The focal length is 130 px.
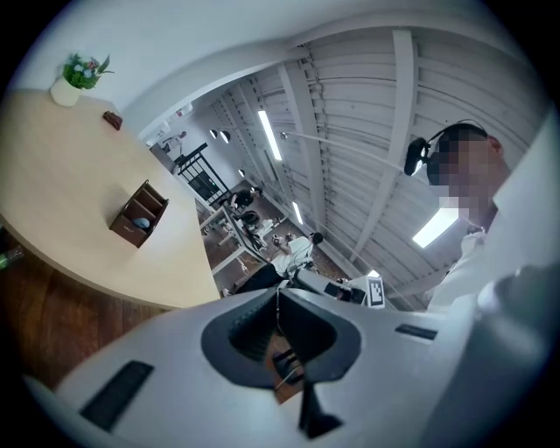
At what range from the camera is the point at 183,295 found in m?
0.311

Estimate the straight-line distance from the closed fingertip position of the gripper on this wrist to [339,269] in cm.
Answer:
487.0

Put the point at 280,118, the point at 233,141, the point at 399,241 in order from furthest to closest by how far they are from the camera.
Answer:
the point at 233,141
the point at 280,118
the point at 399,241

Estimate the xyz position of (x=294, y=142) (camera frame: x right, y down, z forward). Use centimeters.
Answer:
(33.6, -200.3, 295.3)

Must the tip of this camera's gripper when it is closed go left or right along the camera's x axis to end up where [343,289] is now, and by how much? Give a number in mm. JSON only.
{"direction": "right", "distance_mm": 102}

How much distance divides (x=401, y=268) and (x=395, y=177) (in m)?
2.528

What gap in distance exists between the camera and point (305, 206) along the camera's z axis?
467.8 cm

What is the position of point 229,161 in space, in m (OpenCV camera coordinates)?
(-1.842, -2.230, 4.337)

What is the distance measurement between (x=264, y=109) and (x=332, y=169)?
94.50 inches

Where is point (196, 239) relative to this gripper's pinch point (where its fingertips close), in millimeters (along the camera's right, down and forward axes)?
(-448, 31, 508)

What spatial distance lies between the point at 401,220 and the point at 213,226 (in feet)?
12.583

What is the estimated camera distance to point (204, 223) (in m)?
2.322

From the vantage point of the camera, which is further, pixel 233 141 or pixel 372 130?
pixel 233 141

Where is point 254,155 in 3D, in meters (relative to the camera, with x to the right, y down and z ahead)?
(-0.929, -2.373, 4.267)

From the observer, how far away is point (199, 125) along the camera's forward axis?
366.6cm

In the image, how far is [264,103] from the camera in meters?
2.637

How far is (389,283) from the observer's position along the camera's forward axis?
2.872m

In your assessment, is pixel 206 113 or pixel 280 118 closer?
pixel 280 118

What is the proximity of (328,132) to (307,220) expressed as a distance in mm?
3051

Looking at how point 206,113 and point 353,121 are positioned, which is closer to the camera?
point 353,121

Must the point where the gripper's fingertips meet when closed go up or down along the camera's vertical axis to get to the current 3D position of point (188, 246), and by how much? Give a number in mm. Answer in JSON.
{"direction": "down", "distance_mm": 50}

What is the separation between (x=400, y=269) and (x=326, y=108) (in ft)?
12.579

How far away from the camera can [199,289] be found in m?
0.393

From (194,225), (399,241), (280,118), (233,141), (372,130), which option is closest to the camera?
(194,225)

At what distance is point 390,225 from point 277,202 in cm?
364.0

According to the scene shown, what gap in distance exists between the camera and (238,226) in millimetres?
2124

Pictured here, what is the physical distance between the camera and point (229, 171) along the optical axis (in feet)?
14.541
